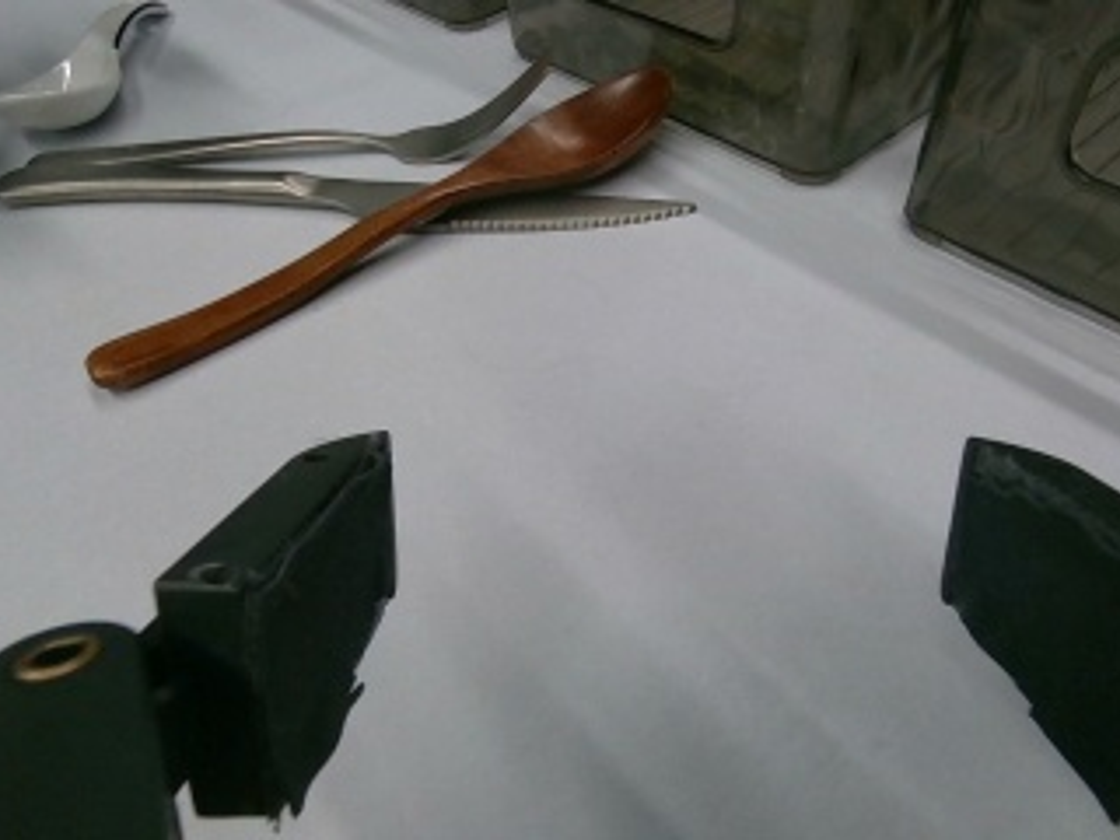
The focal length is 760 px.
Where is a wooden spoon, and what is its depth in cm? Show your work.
Position in the image: (582, 138)
Opposite edges: (97, 380), (670, 94)
Apparent span = √((670 − 97)² + (380 − 94)²) = 640 px
Physical span ≈ 17.7 cm
Distance = focal length × physical span / apparent span = 760 × 17.7 / 640 = 21.0 cm
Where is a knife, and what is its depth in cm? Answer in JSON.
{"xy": [36, 183], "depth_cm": 25.1}
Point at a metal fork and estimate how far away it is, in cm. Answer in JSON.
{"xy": [432, 145], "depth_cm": 25.2}
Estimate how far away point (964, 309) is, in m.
0.18
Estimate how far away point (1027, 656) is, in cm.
8.3
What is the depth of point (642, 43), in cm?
24.2
